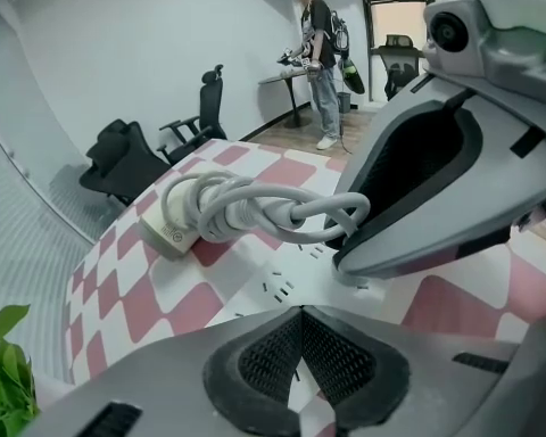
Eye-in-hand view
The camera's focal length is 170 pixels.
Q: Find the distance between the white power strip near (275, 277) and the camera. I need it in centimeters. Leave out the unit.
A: 12.8
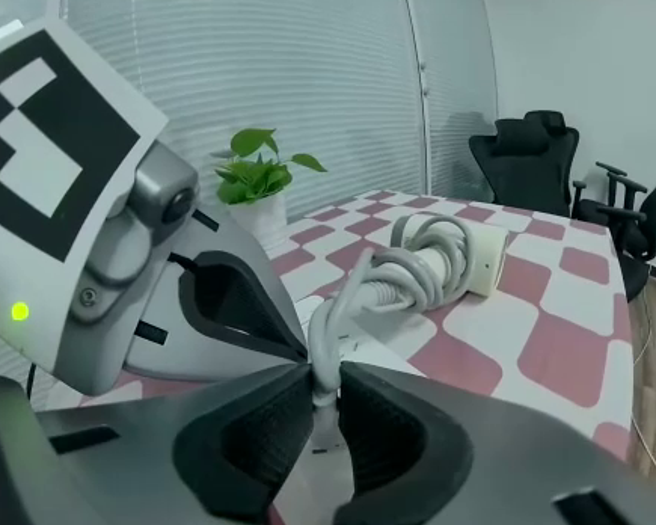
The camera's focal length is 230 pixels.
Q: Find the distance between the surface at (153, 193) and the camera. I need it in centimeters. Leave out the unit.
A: 6.3
